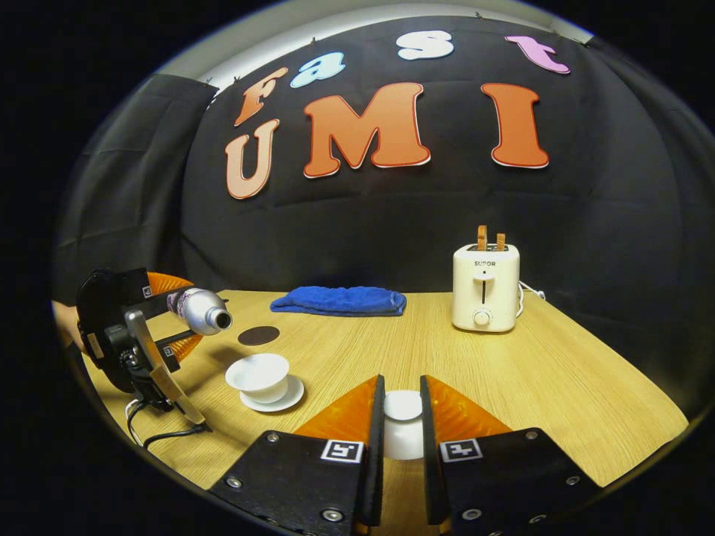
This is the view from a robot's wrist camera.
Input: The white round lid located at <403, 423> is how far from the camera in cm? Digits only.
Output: 9.7
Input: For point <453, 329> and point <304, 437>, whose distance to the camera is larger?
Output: point <453, 329>
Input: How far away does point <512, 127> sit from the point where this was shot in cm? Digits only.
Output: 39.4
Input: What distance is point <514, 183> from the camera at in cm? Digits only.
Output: 43.6
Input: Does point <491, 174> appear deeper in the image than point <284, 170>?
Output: no
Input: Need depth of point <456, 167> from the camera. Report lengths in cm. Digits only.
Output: 47.2
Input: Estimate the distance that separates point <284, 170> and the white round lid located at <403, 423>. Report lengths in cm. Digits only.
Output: 67.4
